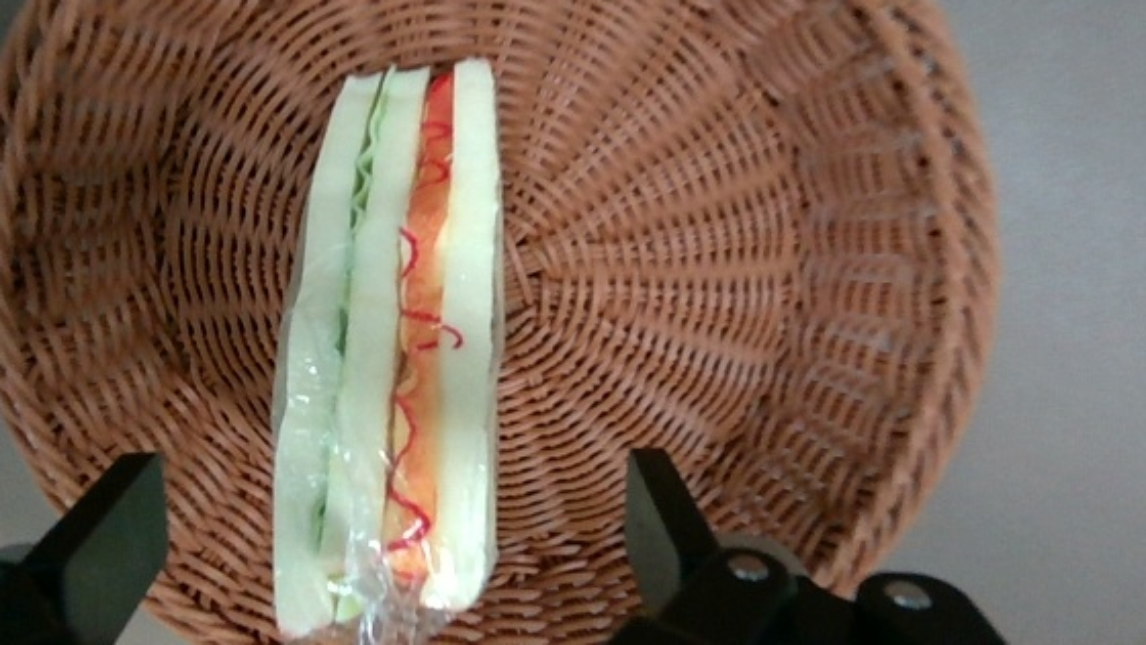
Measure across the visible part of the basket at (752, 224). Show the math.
Real span ≈ 29.0 cm
Opposite edges: (0, 398), (951, 42)
Apparent span = √((951 - 0)² + (398 - 42)²) = 1015 px
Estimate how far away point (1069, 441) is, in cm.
28.8
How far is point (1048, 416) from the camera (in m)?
0.29
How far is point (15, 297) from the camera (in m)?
0.24
